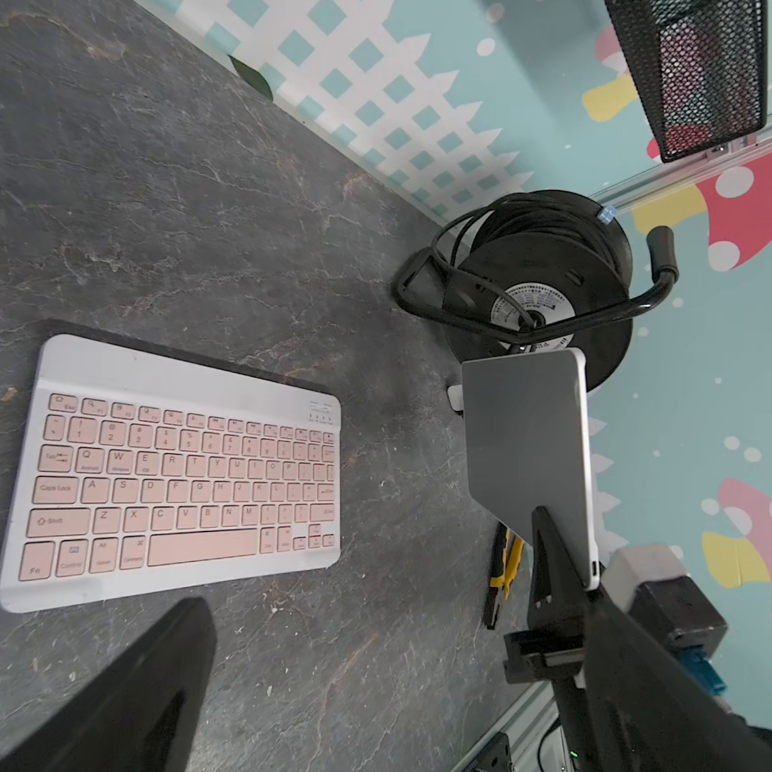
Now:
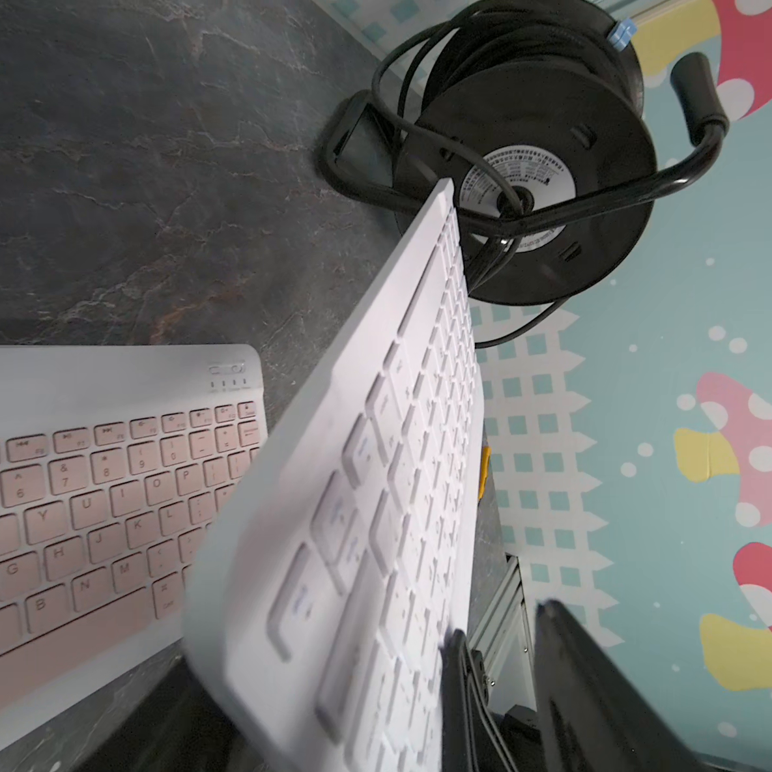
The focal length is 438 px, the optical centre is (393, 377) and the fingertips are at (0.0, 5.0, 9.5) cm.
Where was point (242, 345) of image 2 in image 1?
[332, 396]
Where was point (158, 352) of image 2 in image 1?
[284, 388]
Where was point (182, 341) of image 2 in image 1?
[298, 386]
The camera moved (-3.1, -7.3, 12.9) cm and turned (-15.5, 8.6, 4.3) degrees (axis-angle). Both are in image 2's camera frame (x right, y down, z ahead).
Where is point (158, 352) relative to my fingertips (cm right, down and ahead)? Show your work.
Same point in image 1: (284, 388)
Lens distortion: small
Without the rotation = (284, 388) rotated by (15.5, -8.6, -4.3) degrees = (203, 276)
Parallax in y = 276 - 352 = -76 px
Pixels from centre = 276 - 377 = -101 px
Depth = (focal length * move down - pixels from centre * move ahead) / parallax = (438 * (-7.3) - (-101) * 12.9) / (-76) = (-3197.4 - (-1302.9)) / (-76) = -1894.5 / (-76) = 24.9 cm
Right of the camera ≈ -13.4 cm
Down from the camera ≈ -1.3 cm
From the fingertips = (right, down, depth) - fingertips = (-13.4, -1.3, 24.9) - (0.0, 5.0, 9.5) = (-13.4, -6.3, 15.4) cm
Between the fingers? no
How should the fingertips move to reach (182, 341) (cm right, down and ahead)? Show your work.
Same point in image 1: (298, 386)
Lens distortion: small
Without the rotation = (298, 386) rotated by (15.5, -8.6, -4.3) degrees = (218, 273)
Parallax in y = 273 - 341 = -68 px
Pixels from centre = 273 - 377 = -104 px
Depth = (focal length * move down - pixels from centre * move ahead) / parallax = (438 * (-7.3) - (-104) * 12.9) / (-68) = (-3197.4 - (-1341.6)) / (-68) = -1855.8 / (-68) = 27.3 cm
Right of the camera ≈ -13.2 cm
Down from the camera ≈ -2.1 cm
From the fingertips = (right, down, depth) - fingertips = (-13.2, -2.1, 27.3) - (0.0, 5.0, 9.5) = (-13.2, -7.1, 17.8) cm
Between the fingers? no
